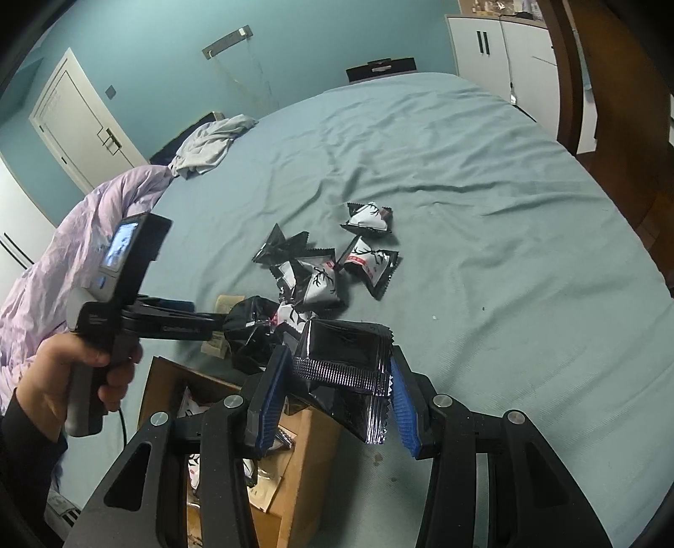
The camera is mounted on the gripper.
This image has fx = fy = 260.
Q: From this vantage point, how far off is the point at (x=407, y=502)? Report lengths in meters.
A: 0.148 meters
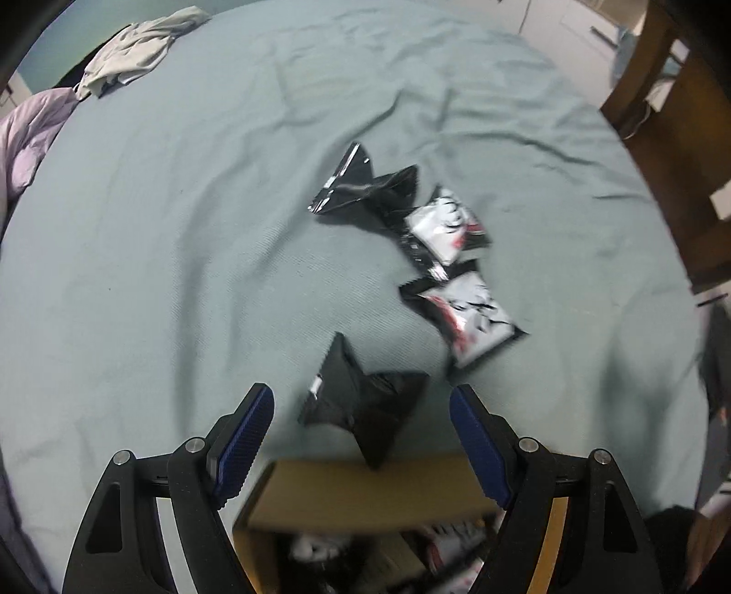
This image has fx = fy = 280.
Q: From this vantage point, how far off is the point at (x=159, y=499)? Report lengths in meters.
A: 0.127 meters
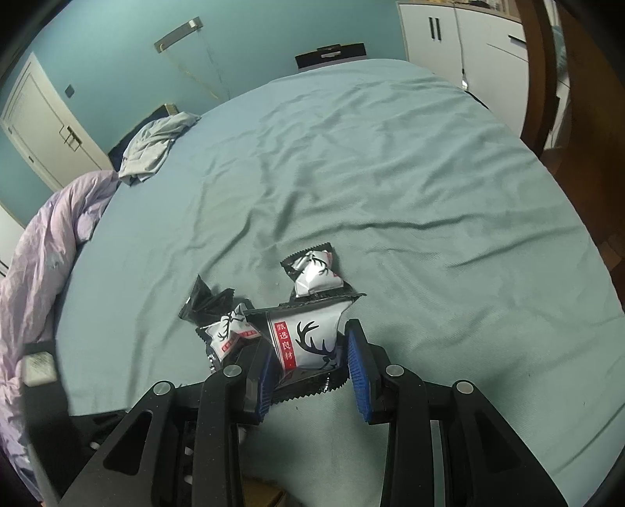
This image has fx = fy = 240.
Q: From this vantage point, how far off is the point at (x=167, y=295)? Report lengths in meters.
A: 0.280 meters
